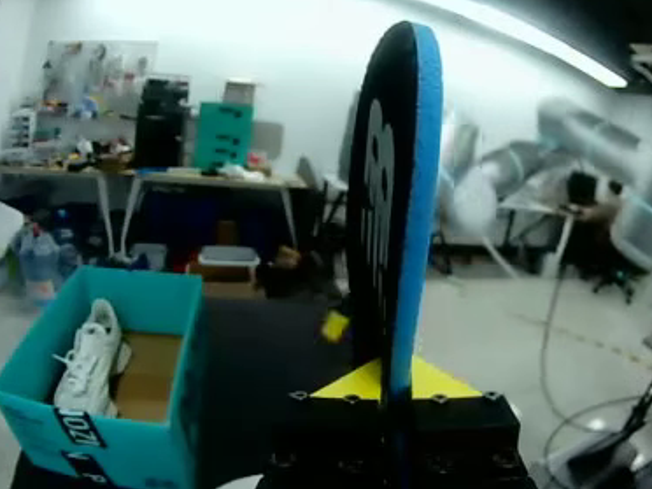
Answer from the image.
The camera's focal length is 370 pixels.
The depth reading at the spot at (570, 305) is 9.3 ft.
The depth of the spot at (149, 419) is 1.7 ft.
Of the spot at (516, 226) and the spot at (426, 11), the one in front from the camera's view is the spot at (426, 11).
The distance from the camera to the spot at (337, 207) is 10.5 ft.
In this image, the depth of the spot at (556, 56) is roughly 10.5 ft.
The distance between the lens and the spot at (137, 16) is 7.9 ft.
